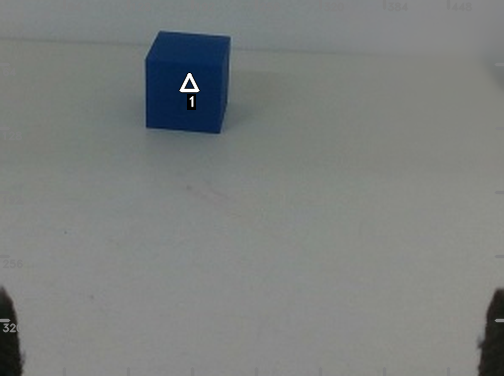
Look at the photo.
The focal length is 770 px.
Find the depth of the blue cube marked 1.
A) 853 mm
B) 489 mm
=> B)
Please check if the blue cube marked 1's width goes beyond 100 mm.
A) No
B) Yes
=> A)
